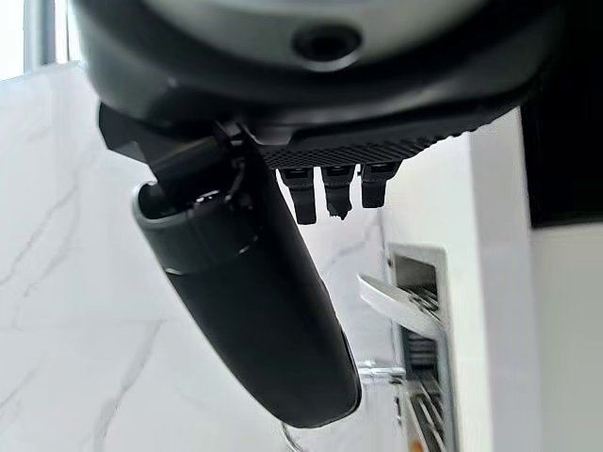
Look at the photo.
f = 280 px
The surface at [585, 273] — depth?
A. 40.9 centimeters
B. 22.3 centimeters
B.
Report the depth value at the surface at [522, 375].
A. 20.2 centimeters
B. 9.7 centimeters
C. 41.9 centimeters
A.
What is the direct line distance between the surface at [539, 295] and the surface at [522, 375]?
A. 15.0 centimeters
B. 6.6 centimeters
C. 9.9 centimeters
B.
